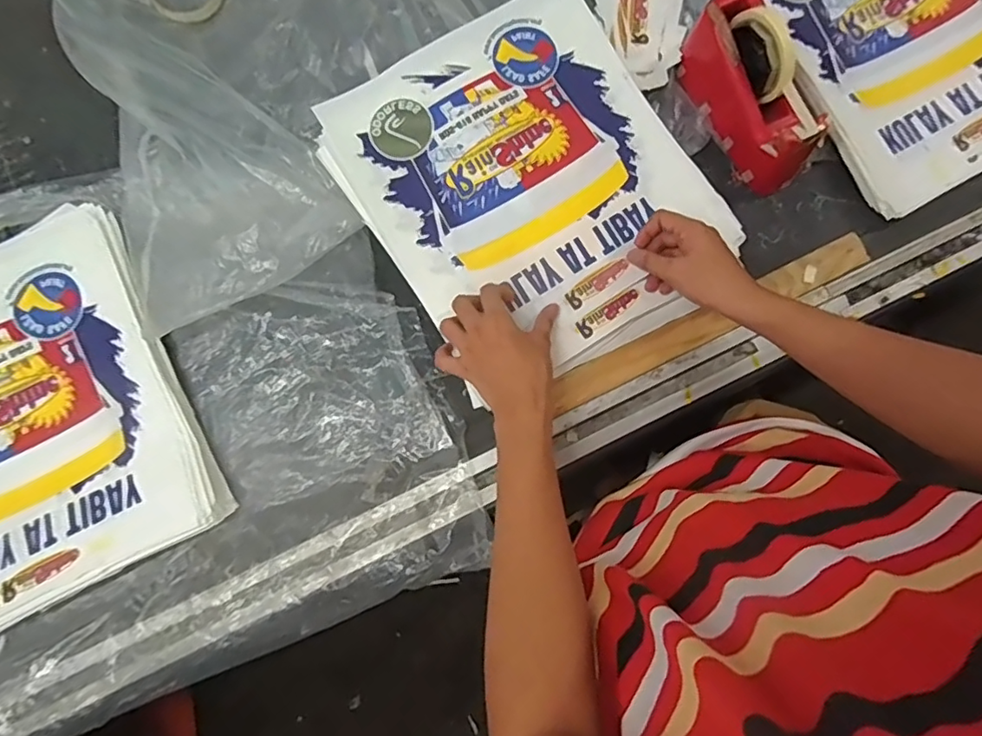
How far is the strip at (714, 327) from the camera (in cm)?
62.0
